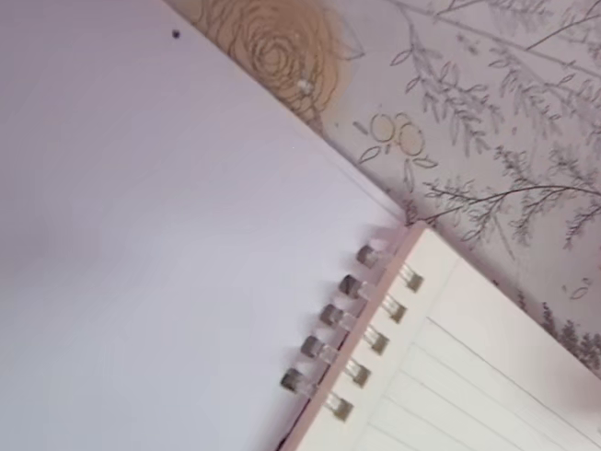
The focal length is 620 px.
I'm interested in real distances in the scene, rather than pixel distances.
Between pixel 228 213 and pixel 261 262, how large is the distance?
0.57 inches

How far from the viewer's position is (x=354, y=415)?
18.3 centimetres

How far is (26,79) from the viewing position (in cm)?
15.6

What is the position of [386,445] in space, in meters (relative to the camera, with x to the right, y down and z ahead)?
(0.026, 0.061, 0.186)

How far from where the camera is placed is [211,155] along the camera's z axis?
0.168 metres

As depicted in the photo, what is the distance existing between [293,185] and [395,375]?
0.200ft

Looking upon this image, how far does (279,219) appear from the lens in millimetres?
174

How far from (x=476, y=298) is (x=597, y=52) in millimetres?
102

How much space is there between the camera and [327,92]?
0.584 ft

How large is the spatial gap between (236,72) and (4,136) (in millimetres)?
50

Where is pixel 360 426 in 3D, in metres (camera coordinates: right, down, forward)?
(0.019, 0.055, 0.183)

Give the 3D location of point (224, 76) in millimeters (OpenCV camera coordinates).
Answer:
(-17, -35, 169)

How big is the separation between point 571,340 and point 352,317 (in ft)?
0.293

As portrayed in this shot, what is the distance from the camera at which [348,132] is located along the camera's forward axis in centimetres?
18.0

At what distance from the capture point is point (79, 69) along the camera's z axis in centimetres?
15.9

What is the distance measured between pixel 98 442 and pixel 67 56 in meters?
0.082

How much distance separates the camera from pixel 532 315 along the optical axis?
0.205 m

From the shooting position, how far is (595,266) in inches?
8.47
